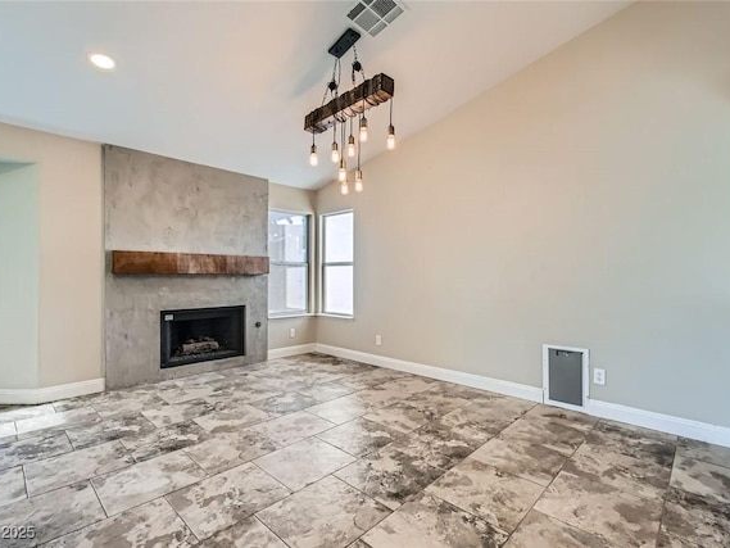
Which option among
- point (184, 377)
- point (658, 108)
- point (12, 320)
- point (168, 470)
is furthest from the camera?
point (184, 377)

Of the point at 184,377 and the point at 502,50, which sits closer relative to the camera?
the point at 502,50

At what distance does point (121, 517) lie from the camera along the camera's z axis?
6.17 ft

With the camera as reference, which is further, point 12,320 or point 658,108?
point 12,320

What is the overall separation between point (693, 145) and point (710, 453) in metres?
2.22

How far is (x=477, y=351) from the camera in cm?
395

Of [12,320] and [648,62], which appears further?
[12,320]

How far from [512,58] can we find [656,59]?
112 cm

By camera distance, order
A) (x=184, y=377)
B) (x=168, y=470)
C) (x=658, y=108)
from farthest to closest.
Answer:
(x=184, y=377)
(x=658, y=108)
(x=168, y=470)

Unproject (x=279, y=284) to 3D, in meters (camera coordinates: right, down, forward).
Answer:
(-1.30, 0.16, 5.60)

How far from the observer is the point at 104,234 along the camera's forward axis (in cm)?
389

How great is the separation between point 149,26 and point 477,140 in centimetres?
303

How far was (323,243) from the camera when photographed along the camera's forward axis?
229 inches

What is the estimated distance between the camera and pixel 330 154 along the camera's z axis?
473 centimetres

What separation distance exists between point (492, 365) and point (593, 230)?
1.64 metres

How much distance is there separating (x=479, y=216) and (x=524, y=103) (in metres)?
1.16

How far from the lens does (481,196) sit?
3.90m

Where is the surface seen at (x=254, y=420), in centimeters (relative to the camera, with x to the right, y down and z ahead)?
(-93, 124, 313)

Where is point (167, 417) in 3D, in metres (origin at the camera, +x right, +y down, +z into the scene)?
(-1.69, 1.23, 3.19)

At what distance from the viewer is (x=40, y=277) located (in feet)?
11.6

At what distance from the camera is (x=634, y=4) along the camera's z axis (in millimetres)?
2924

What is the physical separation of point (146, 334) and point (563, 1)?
5.06m

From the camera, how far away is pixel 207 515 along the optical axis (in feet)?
6.21
